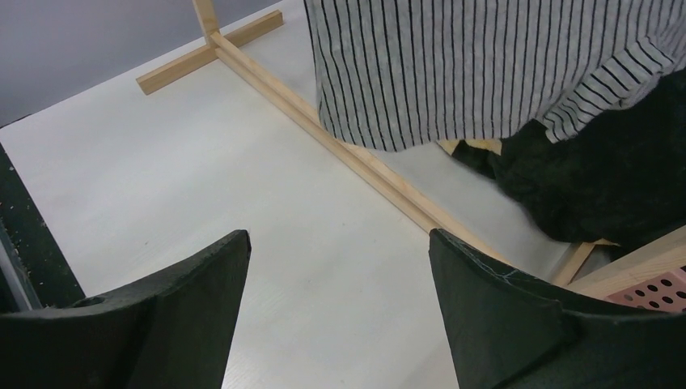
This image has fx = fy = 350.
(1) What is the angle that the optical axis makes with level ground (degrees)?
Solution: 59°
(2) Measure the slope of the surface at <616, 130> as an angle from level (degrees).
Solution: 55°
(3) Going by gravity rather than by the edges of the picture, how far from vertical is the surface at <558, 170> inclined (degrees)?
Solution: 7°
